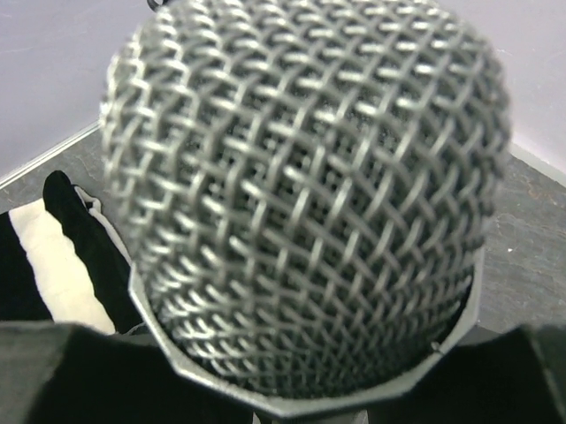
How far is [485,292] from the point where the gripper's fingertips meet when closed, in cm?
33.6

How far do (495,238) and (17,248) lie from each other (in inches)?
22.79

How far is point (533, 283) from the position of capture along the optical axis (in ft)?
1.30

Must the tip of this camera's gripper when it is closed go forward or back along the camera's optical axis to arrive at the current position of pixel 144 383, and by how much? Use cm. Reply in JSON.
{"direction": "back", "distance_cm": 10.1}

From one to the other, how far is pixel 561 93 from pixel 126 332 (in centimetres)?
54.9

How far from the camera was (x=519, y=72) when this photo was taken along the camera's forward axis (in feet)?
1.45

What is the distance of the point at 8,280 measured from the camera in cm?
47.1

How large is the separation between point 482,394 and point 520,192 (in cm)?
50.1

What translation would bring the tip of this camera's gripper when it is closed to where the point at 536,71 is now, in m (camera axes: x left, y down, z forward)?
(-0.289, -0.184, 0.278)

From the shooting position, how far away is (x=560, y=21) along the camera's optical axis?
0.38 meters

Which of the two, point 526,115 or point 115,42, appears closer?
point 526,115

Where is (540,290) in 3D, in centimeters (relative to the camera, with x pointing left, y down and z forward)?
(-28.2, 8.6, 39.3)

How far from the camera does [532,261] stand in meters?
0.41

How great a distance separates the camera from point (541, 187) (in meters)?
0.46

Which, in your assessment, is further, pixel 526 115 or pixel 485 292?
pixel 526 115

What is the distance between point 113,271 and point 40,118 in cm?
34.6

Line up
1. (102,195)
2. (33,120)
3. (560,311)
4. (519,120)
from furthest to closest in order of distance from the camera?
(33,120) → (102,195) → (519,120) → (560,311)

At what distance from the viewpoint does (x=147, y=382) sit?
0.160 ft

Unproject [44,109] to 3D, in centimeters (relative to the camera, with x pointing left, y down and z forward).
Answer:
(37.3, -16.2, 63.0)

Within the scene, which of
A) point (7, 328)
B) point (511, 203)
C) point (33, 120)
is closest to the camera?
point (7, 328)

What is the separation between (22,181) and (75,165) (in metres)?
0.08

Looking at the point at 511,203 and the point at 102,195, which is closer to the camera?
the point at 511,203

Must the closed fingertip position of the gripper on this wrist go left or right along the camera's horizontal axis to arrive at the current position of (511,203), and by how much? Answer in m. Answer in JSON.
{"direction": "right", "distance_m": 0.273}

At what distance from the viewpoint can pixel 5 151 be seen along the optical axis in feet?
2.08

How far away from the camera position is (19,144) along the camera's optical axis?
64.0cm

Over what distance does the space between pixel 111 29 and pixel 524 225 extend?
2.153 ft

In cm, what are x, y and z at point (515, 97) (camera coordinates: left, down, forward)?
(-29.9, -14.8, 46.7)
